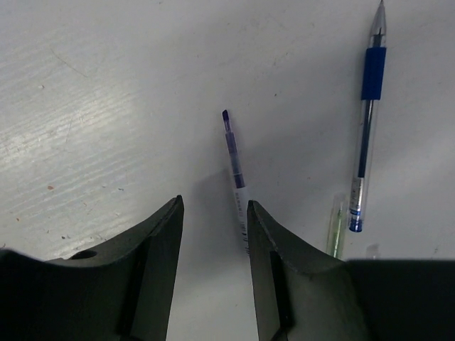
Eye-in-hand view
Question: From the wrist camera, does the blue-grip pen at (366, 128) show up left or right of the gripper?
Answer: Right, that's it.

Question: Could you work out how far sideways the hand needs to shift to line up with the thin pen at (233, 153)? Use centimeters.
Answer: 1.0 centimetres to the right or so.

